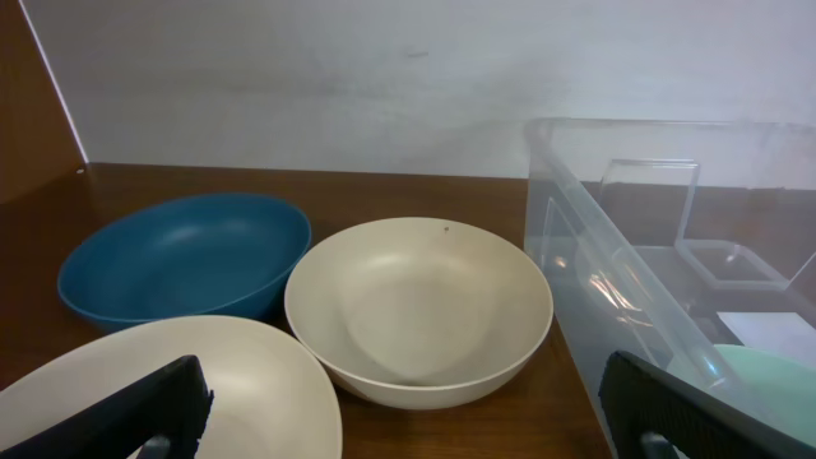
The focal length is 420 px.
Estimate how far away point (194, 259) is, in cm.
42.3
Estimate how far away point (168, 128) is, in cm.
61.9
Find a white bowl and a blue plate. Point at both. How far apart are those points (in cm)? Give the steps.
White bowl: at (421, 298), depth: about 37.3 cm
Blue plate: at (199, 255), depth: about 42.7 cm
Difference in the image plane: about 23.1 cm
Depth difference = 42.7 - 37.3 = 5.4 cm
Distance = sqrt(difference in the image plane^2 + depth difference^2) = sqrt(23.1^2 + 5.4^2) = 23.7 cm
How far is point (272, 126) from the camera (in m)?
0.61
